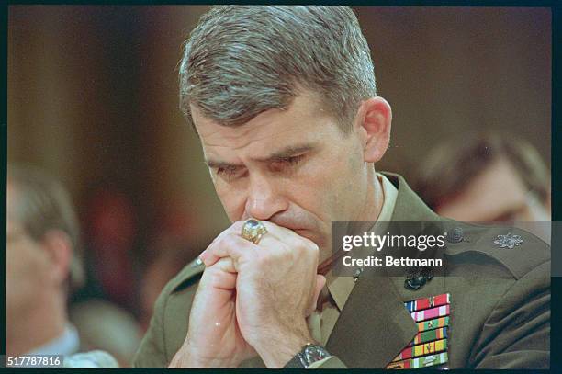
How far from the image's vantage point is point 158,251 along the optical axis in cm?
630

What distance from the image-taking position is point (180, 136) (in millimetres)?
6172

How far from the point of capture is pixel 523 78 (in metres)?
6.25

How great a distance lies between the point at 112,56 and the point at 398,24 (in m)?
1.07

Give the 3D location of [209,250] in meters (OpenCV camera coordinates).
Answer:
(-0.25, 0.23, 6.00)

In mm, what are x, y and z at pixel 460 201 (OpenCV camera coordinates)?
(655, 54, 6145)

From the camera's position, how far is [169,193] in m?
6.29

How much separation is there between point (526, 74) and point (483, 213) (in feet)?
1.81

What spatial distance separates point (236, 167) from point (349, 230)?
50 cm

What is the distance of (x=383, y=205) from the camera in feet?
19.9

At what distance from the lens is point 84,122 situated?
20.7 ft

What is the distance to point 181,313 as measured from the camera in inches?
245

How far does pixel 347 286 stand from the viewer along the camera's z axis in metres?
6.11

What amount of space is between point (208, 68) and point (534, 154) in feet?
4.33

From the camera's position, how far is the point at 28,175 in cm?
634

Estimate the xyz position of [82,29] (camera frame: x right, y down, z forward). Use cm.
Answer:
(-75, -59, 631)

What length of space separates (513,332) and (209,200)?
49.2 inches

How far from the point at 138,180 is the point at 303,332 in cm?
96
